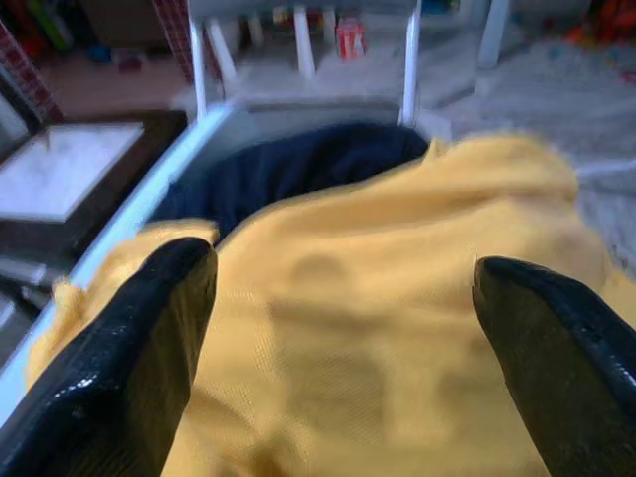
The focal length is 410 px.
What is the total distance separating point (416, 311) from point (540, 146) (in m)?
0.138

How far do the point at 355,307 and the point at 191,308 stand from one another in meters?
0.066

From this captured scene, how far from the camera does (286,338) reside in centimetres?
13.6

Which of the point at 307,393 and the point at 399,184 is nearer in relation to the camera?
the point at 307,393

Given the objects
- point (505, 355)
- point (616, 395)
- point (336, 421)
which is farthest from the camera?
point (336, 421)

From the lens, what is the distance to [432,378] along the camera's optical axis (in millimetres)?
130

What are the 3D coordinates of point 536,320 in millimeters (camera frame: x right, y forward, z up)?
(41, 77, -15)

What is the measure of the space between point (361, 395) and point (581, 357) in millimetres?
79

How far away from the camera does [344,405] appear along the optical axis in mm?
131

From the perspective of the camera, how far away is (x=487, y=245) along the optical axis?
0.499 feet

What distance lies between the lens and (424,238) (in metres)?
0.153

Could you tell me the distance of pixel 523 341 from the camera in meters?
0.082

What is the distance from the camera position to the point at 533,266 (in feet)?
0.281

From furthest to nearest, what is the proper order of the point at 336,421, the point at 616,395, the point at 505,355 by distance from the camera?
the point at 336,421
the point at 505,355
the point at 616,395

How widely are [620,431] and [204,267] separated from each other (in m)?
0.083

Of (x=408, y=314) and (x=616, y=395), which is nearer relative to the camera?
(x=616, y=395)

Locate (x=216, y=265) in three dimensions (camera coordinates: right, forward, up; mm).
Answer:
(-28, 107, -7)

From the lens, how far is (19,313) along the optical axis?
97.2cm

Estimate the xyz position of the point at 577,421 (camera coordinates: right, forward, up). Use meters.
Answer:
(0.042, 0.067, -0.030)

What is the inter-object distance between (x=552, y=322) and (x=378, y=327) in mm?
68

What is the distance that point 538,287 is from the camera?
0.078 metres

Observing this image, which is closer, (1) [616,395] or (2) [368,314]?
(1) [616,395]
